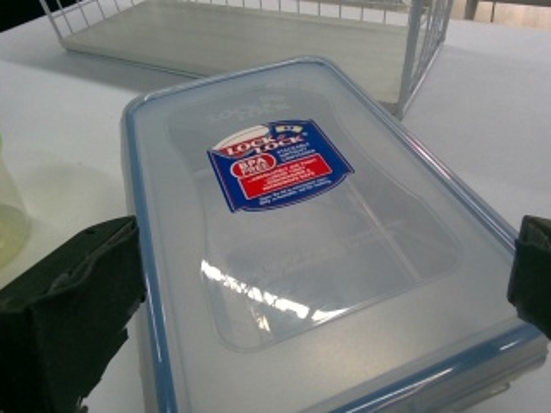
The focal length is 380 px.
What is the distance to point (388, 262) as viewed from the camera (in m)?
0.125

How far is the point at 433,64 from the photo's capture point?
1.112 feet

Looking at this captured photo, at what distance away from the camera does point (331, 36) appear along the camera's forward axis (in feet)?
1.233

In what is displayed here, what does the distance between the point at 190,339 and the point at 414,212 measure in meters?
0.090

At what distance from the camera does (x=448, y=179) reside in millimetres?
146

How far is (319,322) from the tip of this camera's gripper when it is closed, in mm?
29

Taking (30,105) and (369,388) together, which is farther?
(30,105)

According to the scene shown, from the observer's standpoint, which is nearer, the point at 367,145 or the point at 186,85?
the point at 367,145

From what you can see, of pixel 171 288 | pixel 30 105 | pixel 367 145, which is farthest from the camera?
pixel 30 105

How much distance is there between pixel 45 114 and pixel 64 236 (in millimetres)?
166

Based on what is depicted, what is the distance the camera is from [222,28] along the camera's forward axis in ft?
1.368

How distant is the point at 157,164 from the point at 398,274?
0.112 metres

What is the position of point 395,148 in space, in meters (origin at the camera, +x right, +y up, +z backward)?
(0.053, 0.025, -0.162)

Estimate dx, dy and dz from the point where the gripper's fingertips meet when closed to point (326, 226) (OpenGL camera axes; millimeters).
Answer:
(5, -1, -25)

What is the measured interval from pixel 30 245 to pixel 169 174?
0.134 metres

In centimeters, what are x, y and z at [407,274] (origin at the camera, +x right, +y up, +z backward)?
(4.3, -2.2, -12.1)

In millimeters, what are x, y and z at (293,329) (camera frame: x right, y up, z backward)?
(6, -37, -113)

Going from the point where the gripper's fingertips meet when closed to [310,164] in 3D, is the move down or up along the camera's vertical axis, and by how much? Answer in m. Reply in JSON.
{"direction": "up", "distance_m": 0.024}

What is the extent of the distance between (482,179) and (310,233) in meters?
0.159

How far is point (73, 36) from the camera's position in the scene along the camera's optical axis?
43.8cm

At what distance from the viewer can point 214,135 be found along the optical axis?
0.181 m

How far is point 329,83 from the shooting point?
0.205 meters

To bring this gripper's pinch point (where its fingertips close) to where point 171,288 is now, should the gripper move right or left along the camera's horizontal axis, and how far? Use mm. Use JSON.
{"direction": "left", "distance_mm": 47}

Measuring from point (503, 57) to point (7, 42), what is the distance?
0.569 m

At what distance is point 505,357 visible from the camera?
103 mm

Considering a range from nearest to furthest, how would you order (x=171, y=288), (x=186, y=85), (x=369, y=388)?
(x=369, y=388) → (x=171, y=288) → (x=186, y=85)

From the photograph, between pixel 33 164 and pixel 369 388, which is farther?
pixel 33 164
